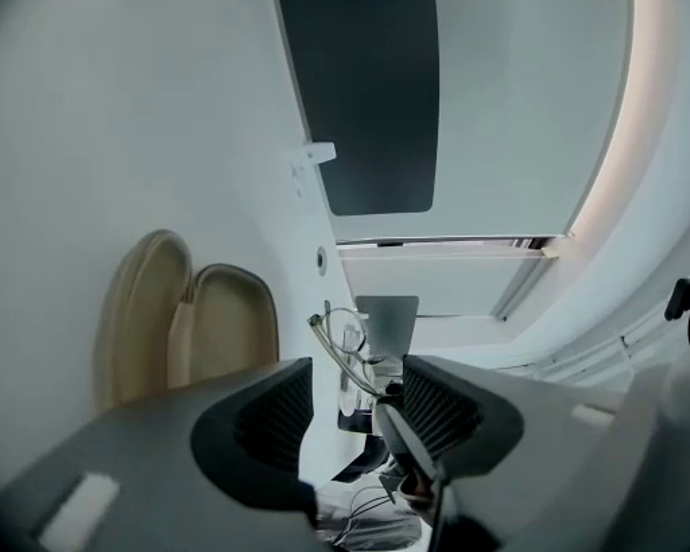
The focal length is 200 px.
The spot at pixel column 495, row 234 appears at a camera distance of 0.69m.
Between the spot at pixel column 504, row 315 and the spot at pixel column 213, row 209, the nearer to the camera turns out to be the spot at pixel column 213, row 209.
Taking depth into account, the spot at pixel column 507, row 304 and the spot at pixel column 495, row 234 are 0.79m apart.
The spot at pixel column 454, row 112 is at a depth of 0.38m.
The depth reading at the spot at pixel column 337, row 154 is 0.36m.
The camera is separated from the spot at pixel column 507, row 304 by 1.15m.
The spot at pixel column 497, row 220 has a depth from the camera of 0.63m.
